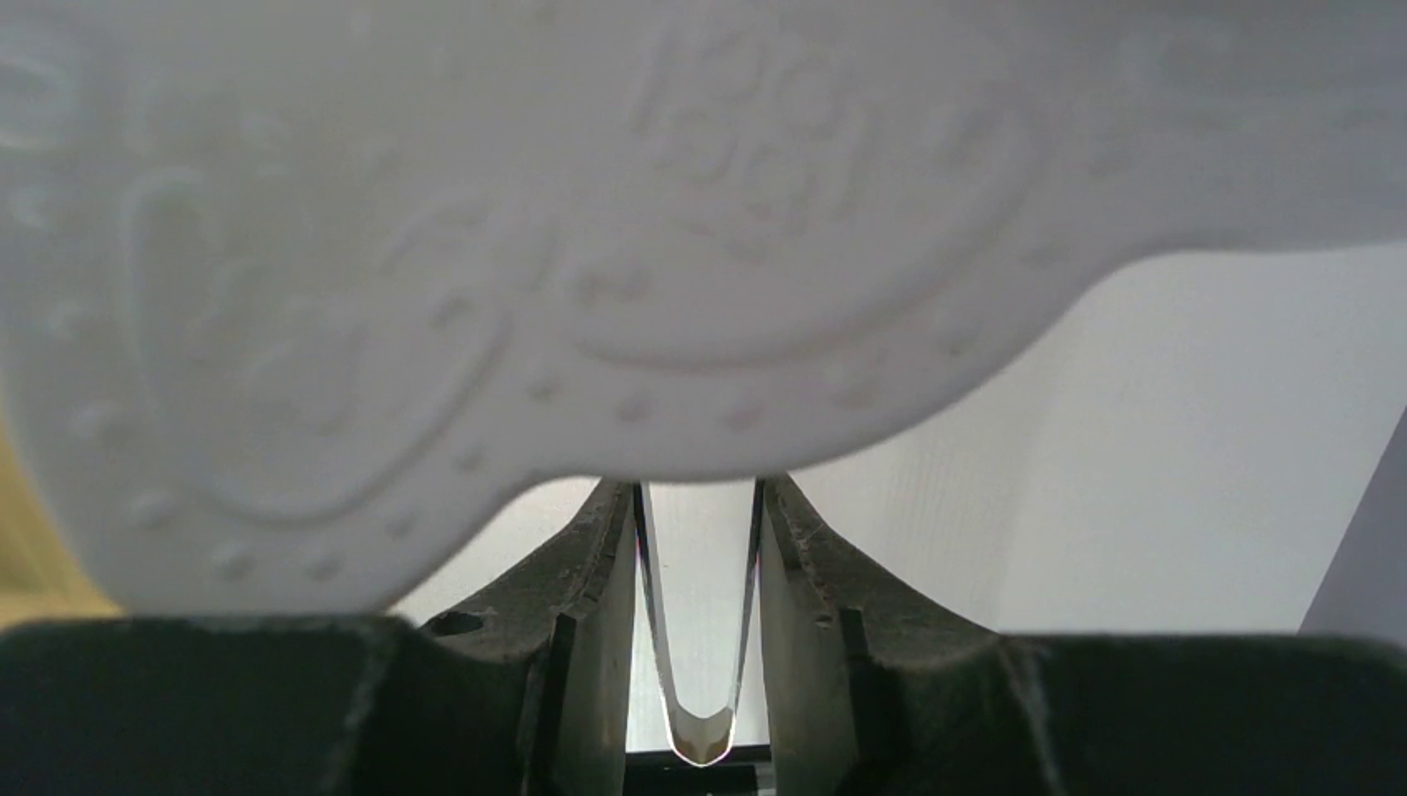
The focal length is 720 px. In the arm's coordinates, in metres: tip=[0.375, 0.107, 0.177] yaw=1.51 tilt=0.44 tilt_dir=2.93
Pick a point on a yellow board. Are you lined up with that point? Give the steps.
Yellow board: at (45, 589)
Spot straight below the gripper: (674, 263)
Offset right in the picture ≈ -0.305 m
Offset up in the picture ≈ -0.155 m
Picture right, in the arm's axes = (cos(yaw), sin(yaw)) = (cos(1.51), sin(1.51)) = (0.061, 0.998)
Picture up, in the arm's axes = (-sin(yaw), cos(yaw)) = (-0.998, 0.061)
Move = offset right * picture right + offset up * picture up = -0.305 * (0.061, 0.998) + (-0.155) * (-0.998, 0.061) = (0.136, -0.314) m
Goal = tip + move = (0.375, 0.107) + (0.136, -0.314) = (0.511, -0.207) m
Distance to move = sqrt(0.136^2 + (-0.314)^2) = 0.342 m
Lined up (within 0.02 m)? 0.342 >= 0.02, so no
